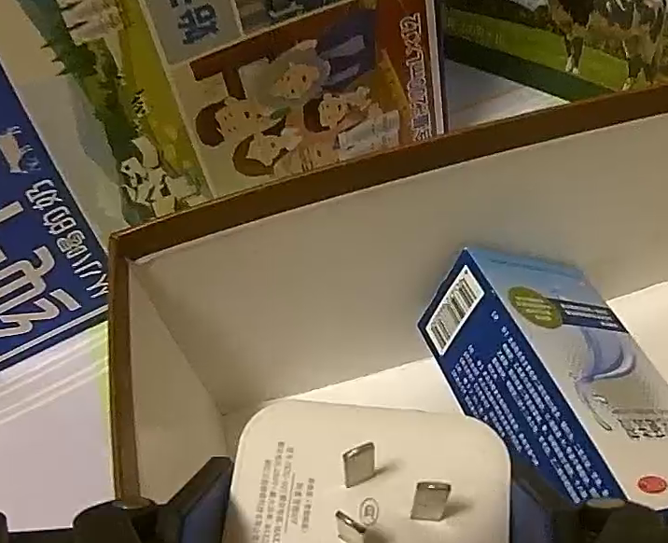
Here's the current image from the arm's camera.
> Okay, how far behind the white plug adapter at (368,511) does the blue-and-white carton at (565,382) sit, in mm? Just the number.
72
> Determine the distance from pixel (576,261) to the open white-lined box at (292,260). Answer in mm. Just the number.
119
> how far apart the blue-and-white carton at (565,382) and the white plug adapter at (368,511)
Answer in mm. Just the number.
97
